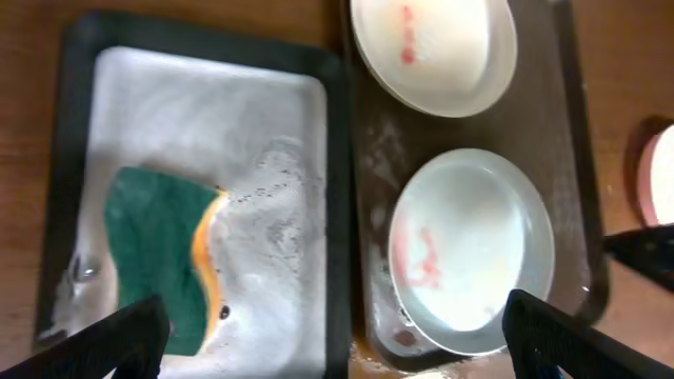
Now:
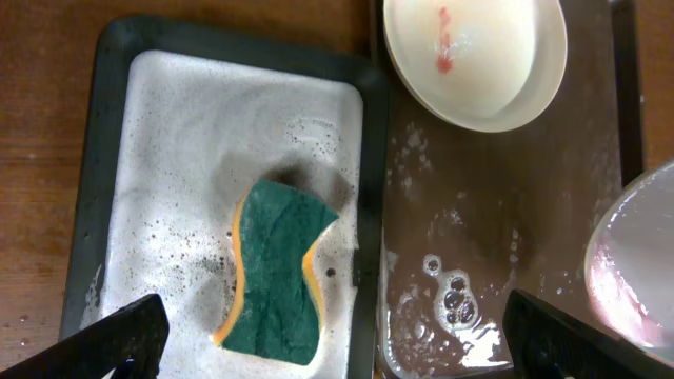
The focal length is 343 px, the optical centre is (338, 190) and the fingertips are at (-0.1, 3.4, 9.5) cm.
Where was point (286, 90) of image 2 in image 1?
[253, 84]
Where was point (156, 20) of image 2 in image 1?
[120, 16]
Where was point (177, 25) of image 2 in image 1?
[141, 21]
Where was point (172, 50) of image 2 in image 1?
[137, 46]
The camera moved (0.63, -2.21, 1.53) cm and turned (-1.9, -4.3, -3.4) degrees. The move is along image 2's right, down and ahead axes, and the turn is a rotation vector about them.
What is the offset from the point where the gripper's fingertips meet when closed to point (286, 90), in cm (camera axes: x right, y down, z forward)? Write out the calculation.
Same point in image 1: (253, 84)
Lens distortion: small
With the camera's turn undone = (253, 84) rotated by (1.9, 4.3, 3.4) degrees = (286, 69)
Parallax in y = 69 - 90 = -21 px
Pixels from centre = 69 - 190 = -121 px
Depth = (focal length * move down - pixels from centre * move ahead) / parallax = (343 * (-2.21) - (-121) * 1.53) / (-21) = (-758.03 - (-185.13)) / (-21) = -572.9 / (-21) = 27.3 cm
Right of the camera = (x - centre x) * depth / focal length = (286 - 338) * 27.3 / 343 = -4.1 cm
Down from the camera = (y - centre y) * depth / focal length = (90 - 190) * 27.3 / 343 = -8.0 cm
From the fingertips = (right, down, depth) - fingertips = (-4.1, -8.0, 27.3) - (-0.1, 3.4, 9.5) = (-4.0, -11.4, 17.8) cm
Between the fingers? no
